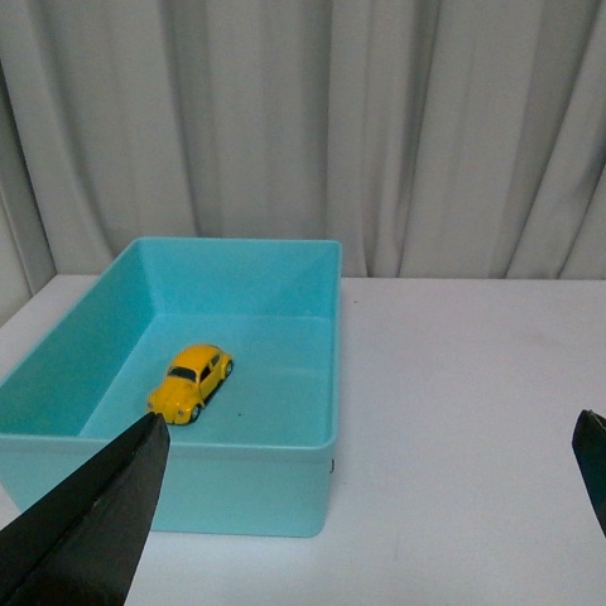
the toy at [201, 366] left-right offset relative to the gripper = left: 11.3cm
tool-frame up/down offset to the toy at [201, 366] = down: 20.2cm
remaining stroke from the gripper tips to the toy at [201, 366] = 29.1cm
